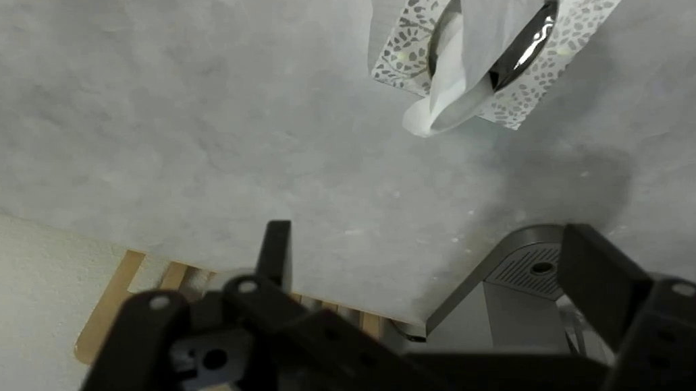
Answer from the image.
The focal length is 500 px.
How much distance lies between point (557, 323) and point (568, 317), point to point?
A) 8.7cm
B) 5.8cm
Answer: B) 5.8cm
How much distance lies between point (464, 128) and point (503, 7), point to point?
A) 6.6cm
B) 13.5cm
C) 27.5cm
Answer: C) 27.5cm
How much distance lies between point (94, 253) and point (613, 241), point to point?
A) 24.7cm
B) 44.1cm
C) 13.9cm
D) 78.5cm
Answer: D) 78.5cm
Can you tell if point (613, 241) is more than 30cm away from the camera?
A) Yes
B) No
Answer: A) Yes
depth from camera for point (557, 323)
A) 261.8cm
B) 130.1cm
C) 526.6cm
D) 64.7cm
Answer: D) 64.7cm
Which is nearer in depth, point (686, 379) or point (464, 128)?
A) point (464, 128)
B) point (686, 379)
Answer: B) point (686, 379)
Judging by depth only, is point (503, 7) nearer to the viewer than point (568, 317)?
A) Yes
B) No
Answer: A) Yes
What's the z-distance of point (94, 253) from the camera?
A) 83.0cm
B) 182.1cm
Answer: A) 83.0cm
